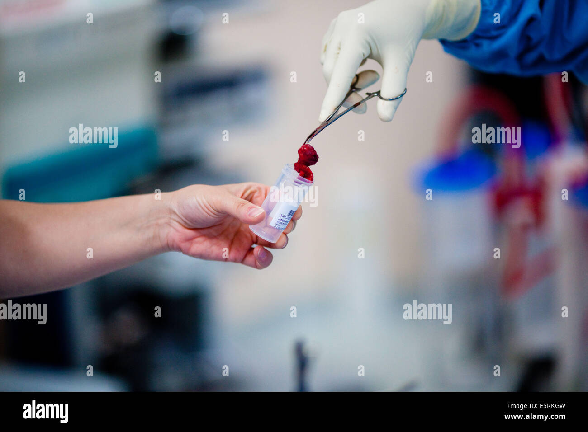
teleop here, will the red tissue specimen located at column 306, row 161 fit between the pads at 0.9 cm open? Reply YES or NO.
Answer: NO
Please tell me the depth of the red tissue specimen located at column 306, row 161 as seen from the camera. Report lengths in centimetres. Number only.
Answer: 58.1
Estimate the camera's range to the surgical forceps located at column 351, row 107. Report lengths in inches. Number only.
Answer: 25.1
